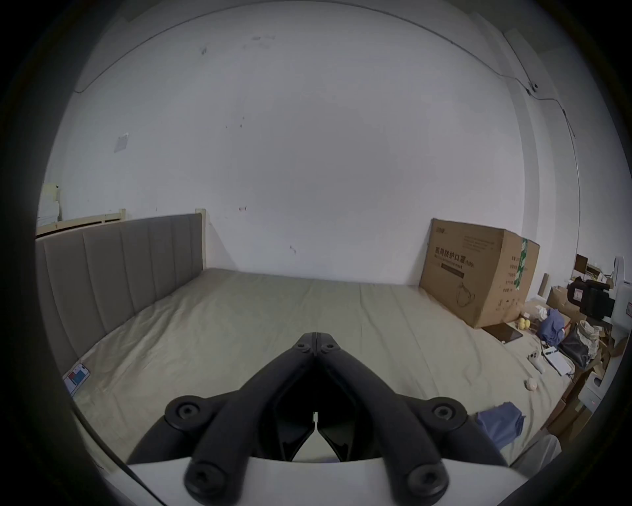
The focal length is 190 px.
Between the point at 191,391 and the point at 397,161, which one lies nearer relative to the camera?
the point at 191,391

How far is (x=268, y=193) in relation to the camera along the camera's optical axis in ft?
3.459

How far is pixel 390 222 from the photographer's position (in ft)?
3.691

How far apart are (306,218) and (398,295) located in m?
0.711

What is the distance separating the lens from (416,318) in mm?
746

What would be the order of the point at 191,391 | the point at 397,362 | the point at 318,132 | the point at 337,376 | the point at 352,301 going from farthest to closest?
the point at 318,132
the point at 352,301
the point at 397,362
the point at 191,391
the point at 337,376

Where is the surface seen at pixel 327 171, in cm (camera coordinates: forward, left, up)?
(104.0, -6.5, 48.9)

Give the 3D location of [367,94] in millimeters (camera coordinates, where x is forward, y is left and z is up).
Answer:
(916, -343, 1064)

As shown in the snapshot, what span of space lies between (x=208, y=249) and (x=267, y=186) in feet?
1.848

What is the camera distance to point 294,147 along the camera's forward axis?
99.7cm

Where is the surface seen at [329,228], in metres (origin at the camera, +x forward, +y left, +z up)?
(1.118, -0.078, 0.154)

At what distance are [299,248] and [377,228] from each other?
19.89 inches

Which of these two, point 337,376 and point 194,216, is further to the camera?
point 194,216

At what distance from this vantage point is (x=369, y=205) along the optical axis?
43.18 inches

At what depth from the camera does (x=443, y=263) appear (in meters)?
0.988

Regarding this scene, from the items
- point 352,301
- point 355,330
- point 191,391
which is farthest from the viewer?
point 352,301

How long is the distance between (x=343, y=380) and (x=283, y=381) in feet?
0.079

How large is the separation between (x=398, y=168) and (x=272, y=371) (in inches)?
49.88

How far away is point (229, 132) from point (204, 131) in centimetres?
19.8

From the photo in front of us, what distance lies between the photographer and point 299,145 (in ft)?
3.263

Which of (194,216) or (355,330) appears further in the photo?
(194,216)

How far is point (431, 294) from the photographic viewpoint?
1063 millimetres

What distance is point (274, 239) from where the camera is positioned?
111.8 cm
